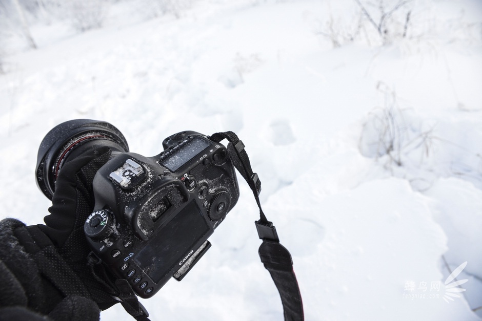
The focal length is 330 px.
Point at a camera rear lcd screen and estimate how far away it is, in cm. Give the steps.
Position in the image: (173, 243)
Endpoints: (145, 272), (199, 211)
Apparent size = sqrt((199 - 145)**2 + (272 - 211)**2) = 81 px
Real size ~ 7.0 cm
Depth = focal length * real size / apparent size = 330 * 7.0 / 81 = 28.5 cm
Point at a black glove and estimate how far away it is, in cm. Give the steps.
Position in the image: (73, 223)
Endpoints: (73, 159), (85, 296)
Apparent size = sqrt((85 - 73)**2 + (296 - 159)**2) = 138 px
Real size ~ 11.4 cm
Depth = focal length * real size / apparent size = 330 * 11.4 / 138 = 27.3 cm
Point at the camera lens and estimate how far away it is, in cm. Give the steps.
Position in the image: (73, 148)
Endpoints: (35, 171), (111, 124)
Apparent size = sqrt((111 - 35)**2 + (171 - 124)**2) = 89 px
Real size ~ 9.8 cm
Depth = focal length * real size / apparent size = 330 * 9.8 / 89 = 36.3 cm
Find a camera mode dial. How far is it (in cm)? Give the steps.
Position in the image: (99, 225)
Endpoints: (88, 236), (110, 213)
Apparent size = sqrt((110 - 88)**2 + (236 - 213)**2) = 32 px
Real size ~ 2.4 cm
Depth = focal length * real size / apparent size = 330 * 2.4 / 32 = 24.8 cm
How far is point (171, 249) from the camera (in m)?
0.284
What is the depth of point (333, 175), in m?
0.473
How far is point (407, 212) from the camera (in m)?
0.408
